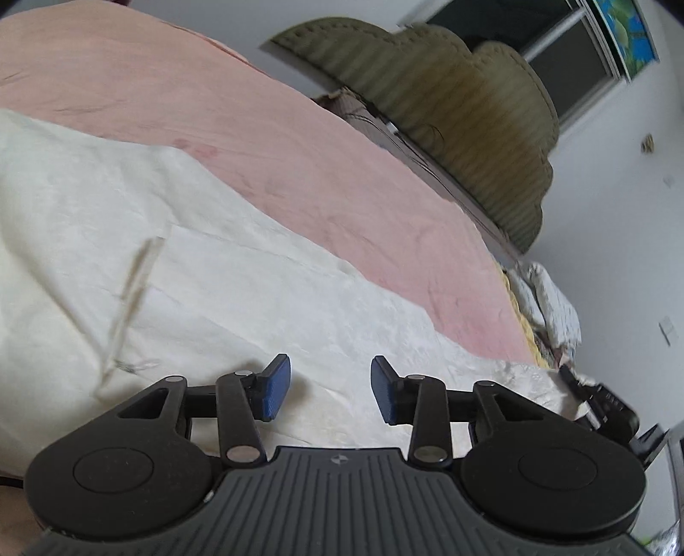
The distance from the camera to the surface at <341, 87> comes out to 1.2 m.
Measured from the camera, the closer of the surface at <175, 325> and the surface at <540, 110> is the surface at <175, 325>.
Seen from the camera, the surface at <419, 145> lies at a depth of 1.4 m.
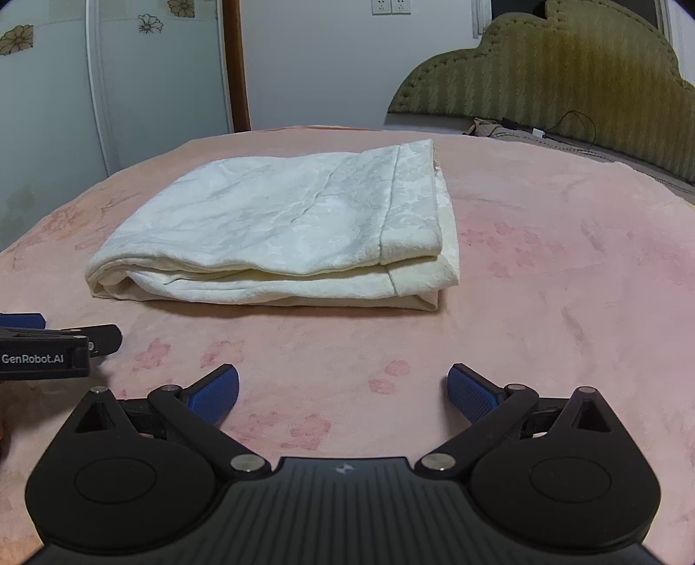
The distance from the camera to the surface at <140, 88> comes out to 0.8 m.
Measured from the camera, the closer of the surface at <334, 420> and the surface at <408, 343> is the surface at <334, 420>.
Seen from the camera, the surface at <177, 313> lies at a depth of 0.2 m.
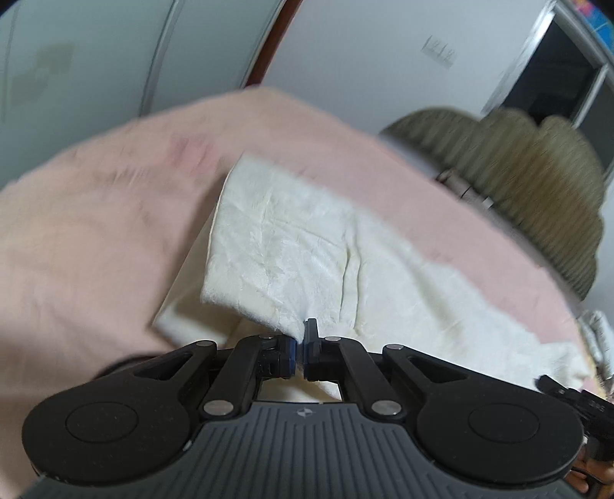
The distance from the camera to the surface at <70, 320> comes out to 0.1 m.
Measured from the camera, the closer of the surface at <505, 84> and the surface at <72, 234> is the surface at <72, 234>.
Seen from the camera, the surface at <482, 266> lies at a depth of 0.5 m.
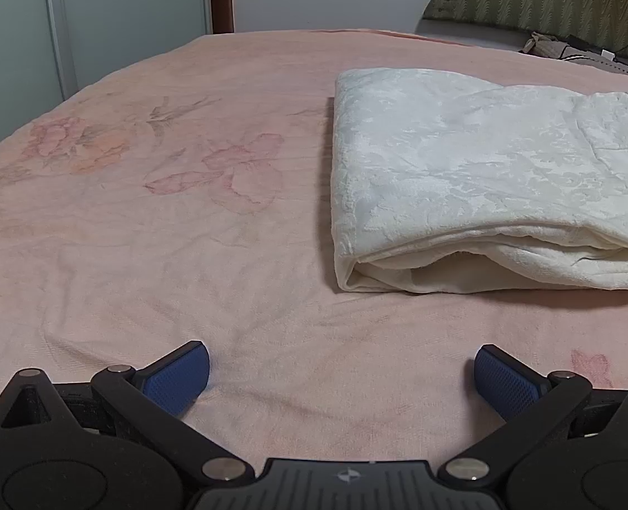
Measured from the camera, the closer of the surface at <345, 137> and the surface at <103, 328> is the surface at <103, 328>.
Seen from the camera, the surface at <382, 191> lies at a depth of 0.2 m.
